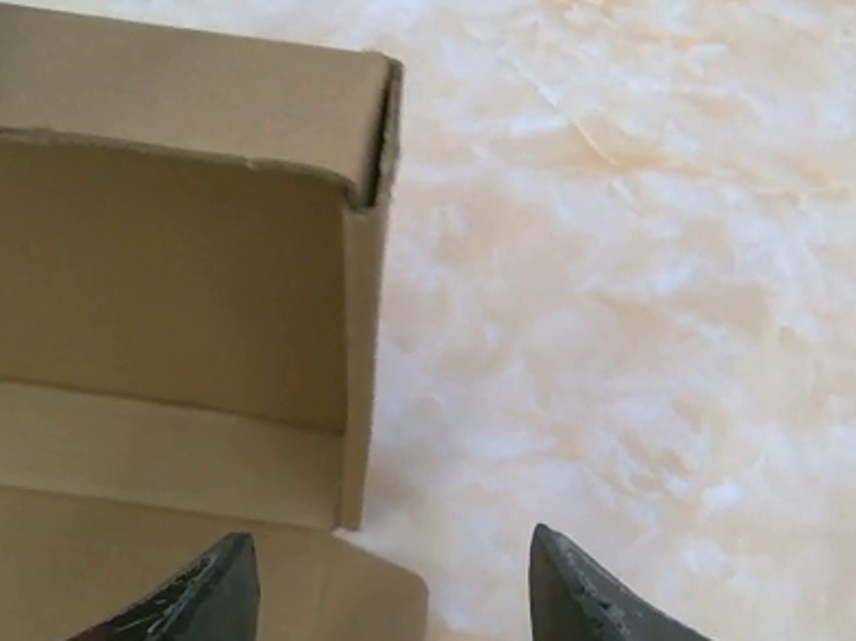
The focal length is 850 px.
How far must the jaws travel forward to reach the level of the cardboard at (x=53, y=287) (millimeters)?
74
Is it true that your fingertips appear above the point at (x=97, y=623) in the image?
yes
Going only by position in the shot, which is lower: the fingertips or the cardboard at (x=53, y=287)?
the fingertips
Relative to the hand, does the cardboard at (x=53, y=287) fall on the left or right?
left
